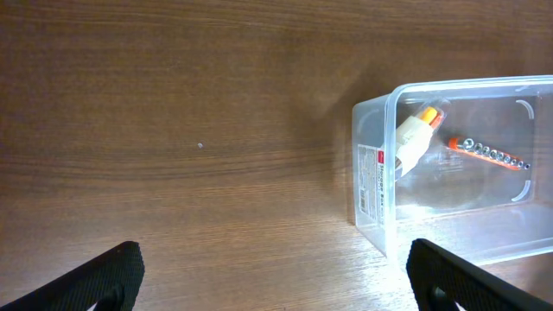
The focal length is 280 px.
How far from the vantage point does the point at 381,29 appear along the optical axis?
0.342 metres

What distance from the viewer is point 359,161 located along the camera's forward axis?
1.063 feet

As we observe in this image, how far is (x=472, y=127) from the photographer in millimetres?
383

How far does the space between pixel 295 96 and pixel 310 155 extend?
0.073m

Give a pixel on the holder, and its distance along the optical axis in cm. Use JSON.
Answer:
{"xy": [413, 138], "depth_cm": 29.6}

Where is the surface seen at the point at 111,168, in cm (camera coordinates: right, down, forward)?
(-17.8, 1.3, 29.8)

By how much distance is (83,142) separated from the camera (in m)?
0.290

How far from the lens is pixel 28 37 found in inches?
10.62

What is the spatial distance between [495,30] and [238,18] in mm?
344

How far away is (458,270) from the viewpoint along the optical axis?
2.80 inches

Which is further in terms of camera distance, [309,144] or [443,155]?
[443,155]

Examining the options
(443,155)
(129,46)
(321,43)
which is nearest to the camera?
(129,46)

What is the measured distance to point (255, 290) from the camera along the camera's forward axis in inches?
13.65

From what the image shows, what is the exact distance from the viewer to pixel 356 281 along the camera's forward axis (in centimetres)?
37.4

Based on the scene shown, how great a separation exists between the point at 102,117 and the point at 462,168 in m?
0.454

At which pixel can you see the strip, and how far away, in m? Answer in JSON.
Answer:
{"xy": [484, 155], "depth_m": 0.387}

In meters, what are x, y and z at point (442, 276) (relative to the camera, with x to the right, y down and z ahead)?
(0.046, 0.033, 0.077)

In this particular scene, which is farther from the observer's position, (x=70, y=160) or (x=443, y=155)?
(x=443, y=155)

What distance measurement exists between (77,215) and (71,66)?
15.4cm
